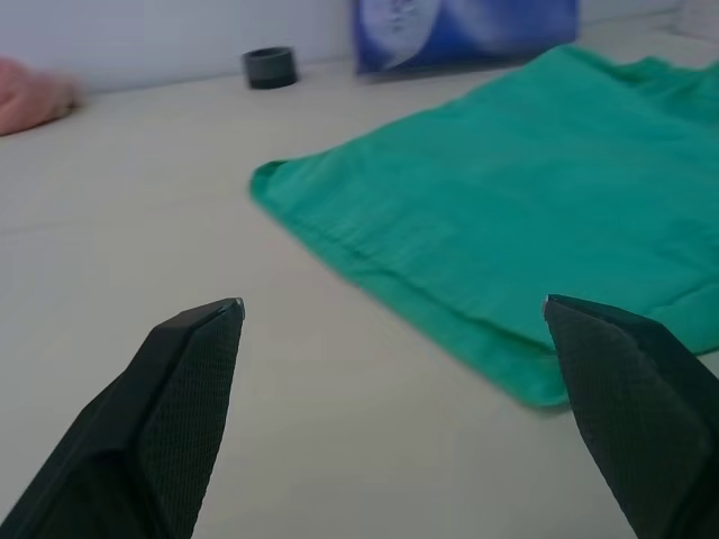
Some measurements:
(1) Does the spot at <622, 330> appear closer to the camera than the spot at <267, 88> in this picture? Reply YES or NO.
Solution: YES.
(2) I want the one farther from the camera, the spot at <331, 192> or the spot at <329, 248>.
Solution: spot at <331, 192>
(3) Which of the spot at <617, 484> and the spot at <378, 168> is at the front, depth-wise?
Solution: spot at <617, 484>
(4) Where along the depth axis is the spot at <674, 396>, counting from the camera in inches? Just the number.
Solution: 2.4
